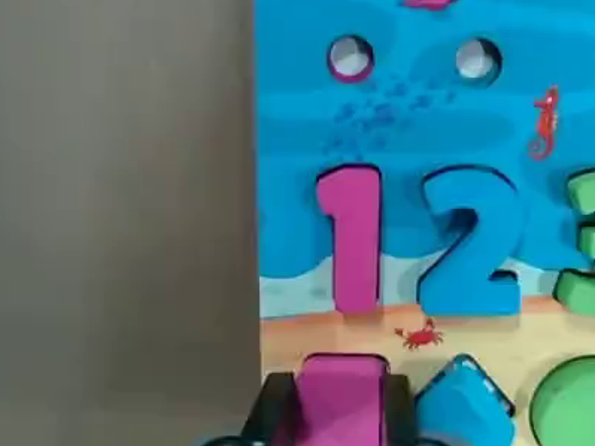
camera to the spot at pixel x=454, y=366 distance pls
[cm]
Approximately 15.4 cm.
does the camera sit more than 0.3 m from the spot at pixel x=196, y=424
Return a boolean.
False
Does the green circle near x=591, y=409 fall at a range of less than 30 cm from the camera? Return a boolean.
True
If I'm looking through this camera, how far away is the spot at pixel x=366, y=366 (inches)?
Its depth is about 6.0 in.
